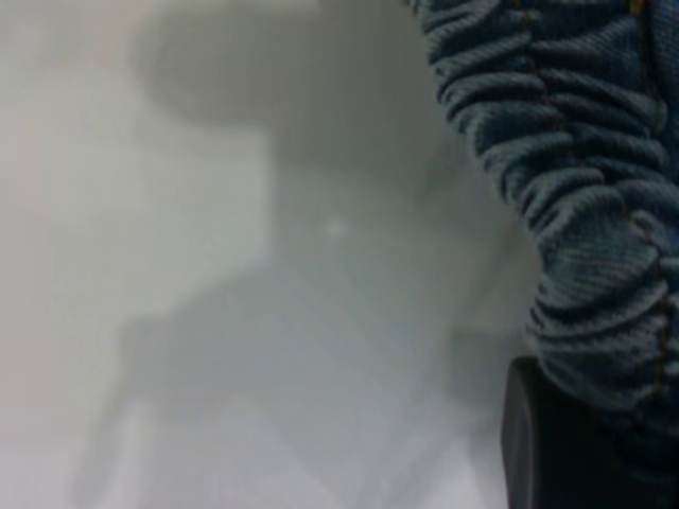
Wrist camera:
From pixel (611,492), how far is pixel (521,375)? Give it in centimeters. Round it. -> The straight-line distance between pixel (611,492) and pixel (521,375) is 4 cm.
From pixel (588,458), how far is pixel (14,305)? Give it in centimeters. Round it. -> The straight-line distance between pixel (588,458) and pixel (14,305) is 16 cm.
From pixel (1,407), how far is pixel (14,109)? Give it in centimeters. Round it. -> The straight-line distance between pixel (1,407) and pixel (14,109) is 8 cm.
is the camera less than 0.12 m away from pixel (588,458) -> yes
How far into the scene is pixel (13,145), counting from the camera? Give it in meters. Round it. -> Pixel (13,145) lies at roughly 0.17 m from the camera.
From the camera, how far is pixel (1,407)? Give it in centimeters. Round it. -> Seen from the camera, pixel (1,407) lies at a depth of 19 cm.
